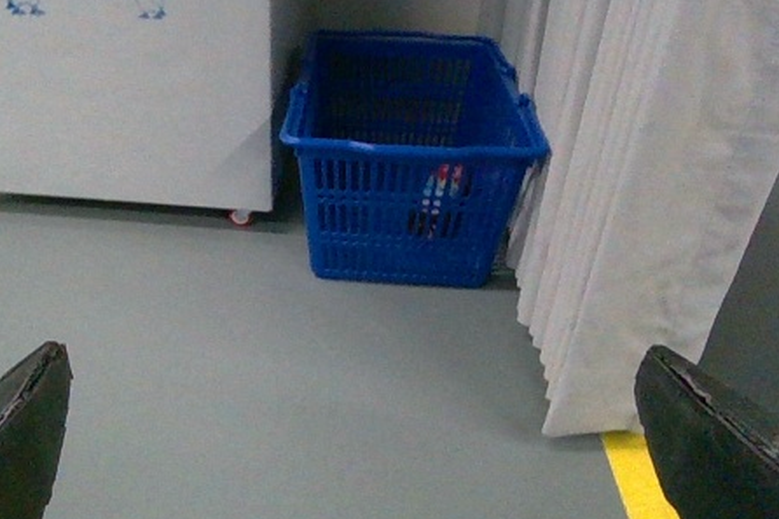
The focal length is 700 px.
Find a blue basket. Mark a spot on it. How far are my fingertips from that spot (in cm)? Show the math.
Where the fingertips would meet: at (345, 371), depth ~ 10.0 cm
Blue basket: at (416, 196), depth ~ 88.6 cm
Ahead = object depth - fingertip depth = 88.6 - 10.0 = 78.6 cm
Right of the fingertips ~ 15.2 cm
Down from the fingertips ~ -4.5 cm
Total distance = sqrt(ahead**2 + right**2 + down**2) = sqrt(78.6**2 + 15.2**2 + (-4.5)**2) = 80.2 cm
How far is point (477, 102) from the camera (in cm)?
108.7
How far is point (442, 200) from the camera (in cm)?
88.4
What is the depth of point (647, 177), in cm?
58.4
